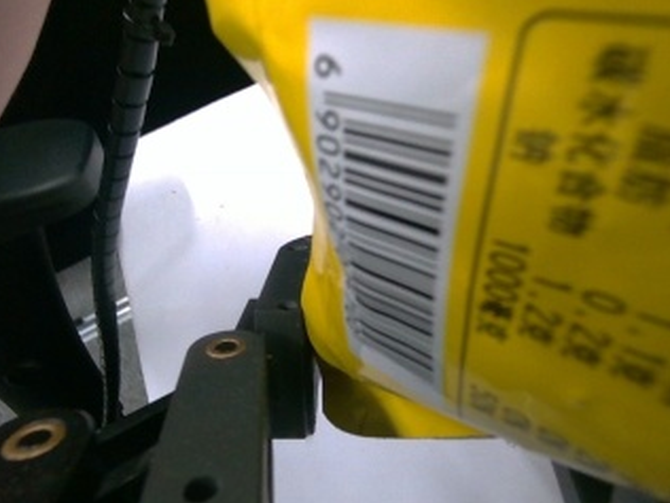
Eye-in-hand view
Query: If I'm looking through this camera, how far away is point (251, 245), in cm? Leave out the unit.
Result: 25.9
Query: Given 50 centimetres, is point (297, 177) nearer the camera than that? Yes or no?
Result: Yes
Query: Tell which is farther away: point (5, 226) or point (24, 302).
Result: point (24, 302)
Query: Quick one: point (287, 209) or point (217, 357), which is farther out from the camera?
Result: point (287, 209)
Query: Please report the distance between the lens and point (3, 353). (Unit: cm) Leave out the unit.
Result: 30.0
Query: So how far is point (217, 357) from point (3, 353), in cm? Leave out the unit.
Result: 29.7
